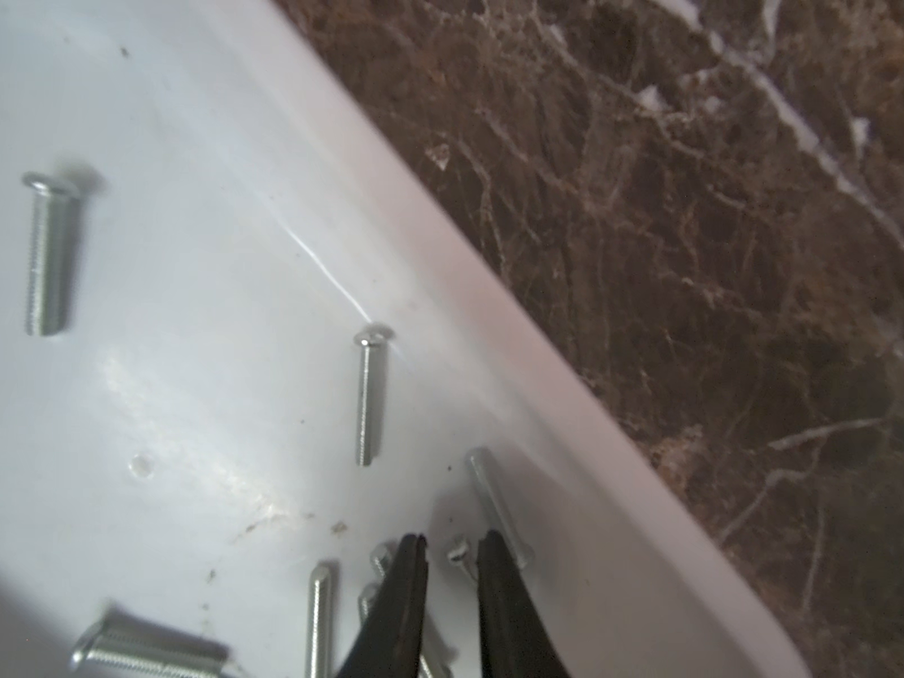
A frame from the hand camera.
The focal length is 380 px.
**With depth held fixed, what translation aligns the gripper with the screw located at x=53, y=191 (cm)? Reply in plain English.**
Depth aside, aligning with the screw located at x=53, y=191 needs a move of 9.0 cm to the left and 7.8 cm up.

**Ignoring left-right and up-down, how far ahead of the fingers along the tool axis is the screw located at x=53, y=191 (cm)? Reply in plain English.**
The approach-axis offset between the TCP and the screw located at x=53, y=191 is 2.7 cm.

